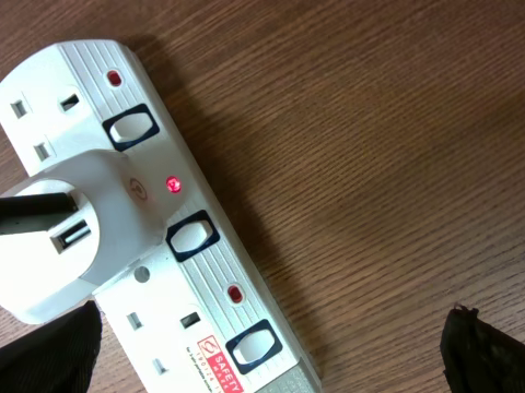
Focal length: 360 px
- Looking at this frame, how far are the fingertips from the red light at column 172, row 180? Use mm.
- 82 mm
